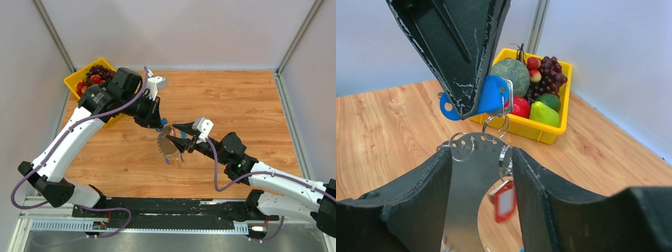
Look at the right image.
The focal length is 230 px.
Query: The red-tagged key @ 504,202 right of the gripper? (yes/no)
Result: yes
